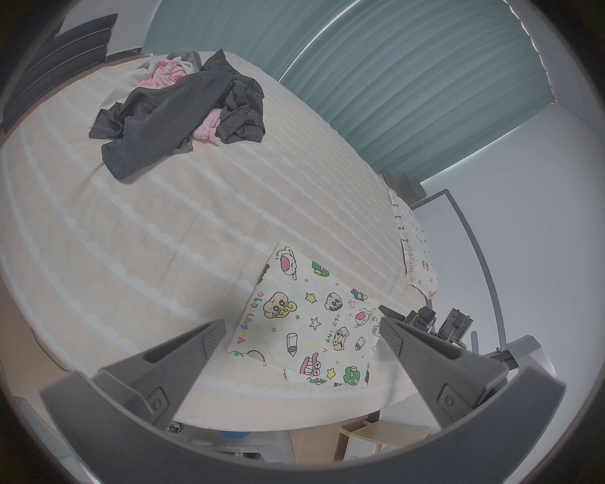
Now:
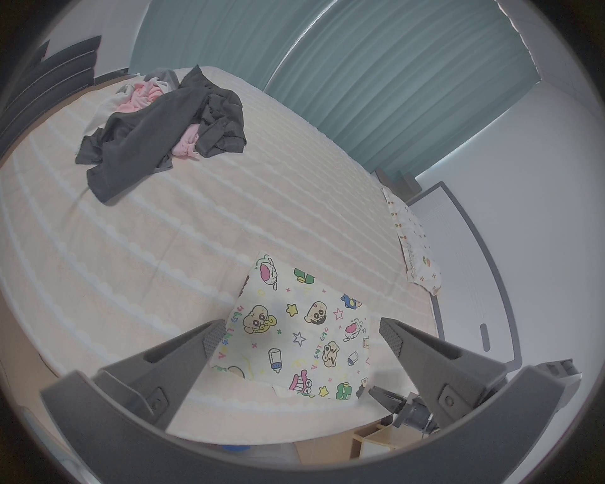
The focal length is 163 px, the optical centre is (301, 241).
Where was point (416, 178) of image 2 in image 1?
[421, 183]
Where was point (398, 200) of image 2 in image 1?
[402, 203]
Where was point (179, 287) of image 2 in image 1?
[198, 272]
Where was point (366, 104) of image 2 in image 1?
[380, 106]
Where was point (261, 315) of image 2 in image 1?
[281, 301]
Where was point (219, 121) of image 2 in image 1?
[242, 108]
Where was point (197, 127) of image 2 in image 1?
[219, 112]
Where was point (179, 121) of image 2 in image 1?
[203, 103]
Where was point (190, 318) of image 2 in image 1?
[208, 303]
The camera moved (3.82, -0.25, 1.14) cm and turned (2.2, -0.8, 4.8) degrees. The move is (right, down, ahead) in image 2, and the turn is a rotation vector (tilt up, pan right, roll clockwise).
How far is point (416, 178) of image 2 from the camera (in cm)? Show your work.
In image 1: (421, 183)
Lens distortion: too large to triangulate
Depth: about 145.1 cm
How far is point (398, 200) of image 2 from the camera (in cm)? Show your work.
In image 1: (402, 203)
Lens distortion: too large to triangulate
Depth: about 104.9 cm
